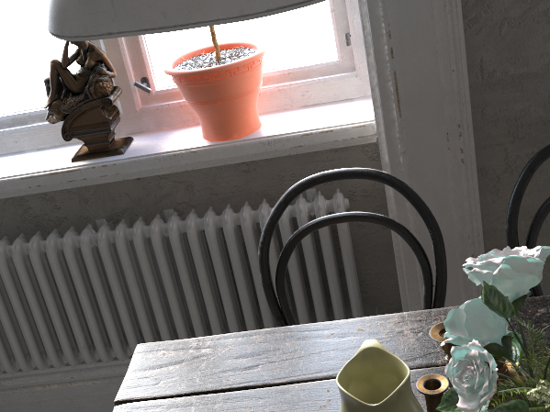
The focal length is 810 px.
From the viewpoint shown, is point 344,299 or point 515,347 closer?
point 515,347

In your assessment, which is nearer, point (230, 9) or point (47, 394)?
point (230, 9)

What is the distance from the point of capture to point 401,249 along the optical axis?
195 centimetres

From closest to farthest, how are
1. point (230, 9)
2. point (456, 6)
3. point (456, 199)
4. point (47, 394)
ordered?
point (230, 9) < point (456, 6) < point (456, 199) < point (47, 394)

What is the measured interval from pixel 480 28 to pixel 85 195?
1126mm

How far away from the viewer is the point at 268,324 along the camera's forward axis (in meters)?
2.23

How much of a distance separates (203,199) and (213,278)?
231 mm

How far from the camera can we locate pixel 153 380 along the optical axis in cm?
149

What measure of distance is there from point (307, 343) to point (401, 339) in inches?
6.9

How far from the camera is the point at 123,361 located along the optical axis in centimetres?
234

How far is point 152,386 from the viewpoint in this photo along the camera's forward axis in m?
1.47

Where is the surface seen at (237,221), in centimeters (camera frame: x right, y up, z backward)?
(-10, -4, -214)

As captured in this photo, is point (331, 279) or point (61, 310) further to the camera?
point (61, 310)

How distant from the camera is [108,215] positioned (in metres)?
2.24

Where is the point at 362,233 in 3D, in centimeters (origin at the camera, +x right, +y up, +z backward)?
(24, -7, -221)

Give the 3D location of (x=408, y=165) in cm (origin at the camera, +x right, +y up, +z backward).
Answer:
(30, 9, -185)

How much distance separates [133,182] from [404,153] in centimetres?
76

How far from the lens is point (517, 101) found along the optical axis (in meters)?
1.80

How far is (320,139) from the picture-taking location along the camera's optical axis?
2045 mm

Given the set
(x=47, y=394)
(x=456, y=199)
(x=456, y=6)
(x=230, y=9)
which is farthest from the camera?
(x=47, y=394)

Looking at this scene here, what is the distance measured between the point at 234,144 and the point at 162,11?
1412 mm

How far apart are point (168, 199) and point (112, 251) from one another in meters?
0.21

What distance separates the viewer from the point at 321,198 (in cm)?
210
